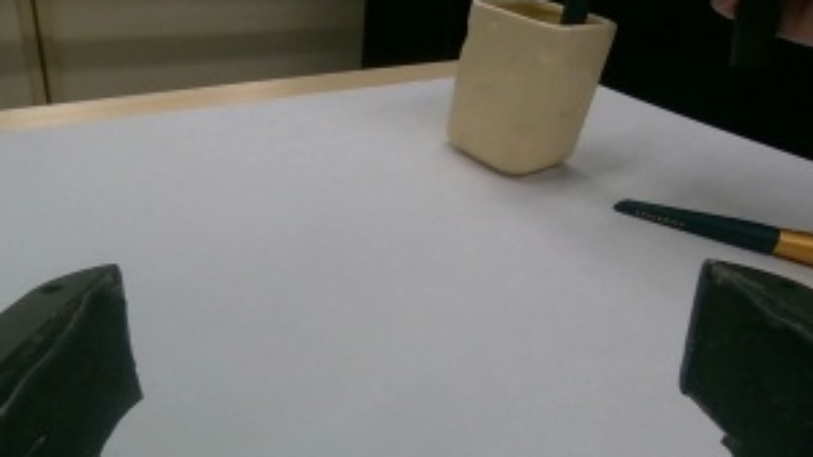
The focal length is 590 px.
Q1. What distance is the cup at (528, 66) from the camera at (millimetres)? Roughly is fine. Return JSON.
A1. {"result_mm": 387}

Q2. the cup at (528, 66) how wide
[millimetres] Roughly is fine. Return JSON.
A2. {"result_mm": 94}

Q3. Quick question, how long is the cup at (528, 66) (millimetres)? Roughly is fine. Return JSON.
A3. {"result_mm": 135}

